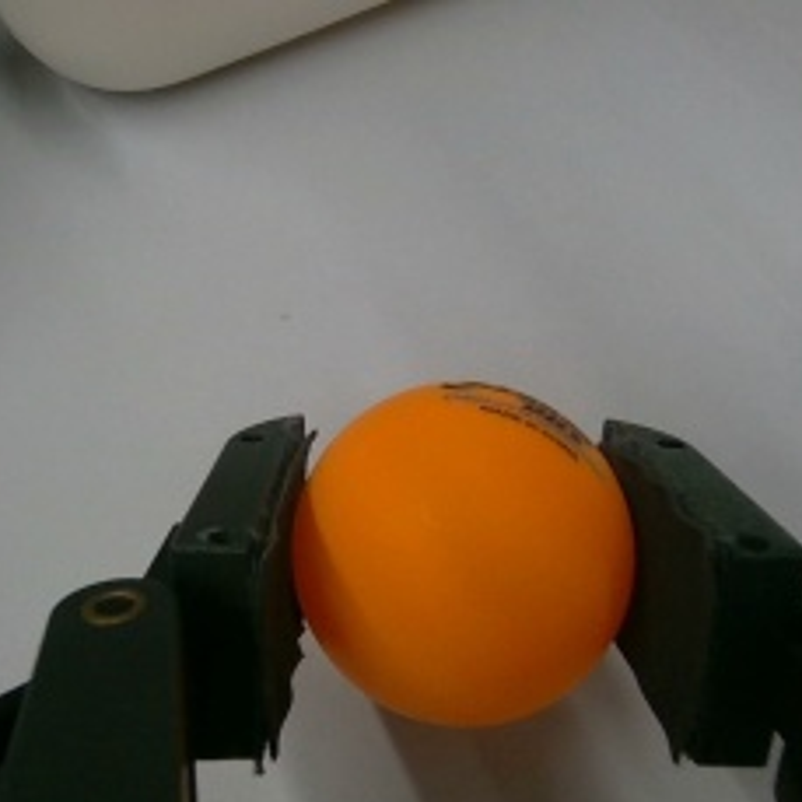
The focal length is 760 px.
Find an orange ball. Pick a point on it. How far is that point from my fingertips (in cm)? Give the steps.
Where the fingertips would meet: pixel (437, 464), depth ~ 11.2 cm
Orange ball: pixel (464, 551), depth ~ 6.4 cm
Ahead = object depth - fingertip depth = 6.4 - 11.2 = -4.8 cm
Right of the fingertips ~ -0.2 cm
Down from the fingertips ~ 0.4 cm
Distance = sqrt(ahead**2 + right**2 + down**2) = sqrt((-4.8)**2 + (-0.2)**2 + 0.4**2) = 4.8 cm
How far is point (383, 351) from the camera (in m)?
0.15
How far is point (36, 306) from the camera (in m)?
0.16
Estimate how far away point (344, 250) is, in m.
0.16
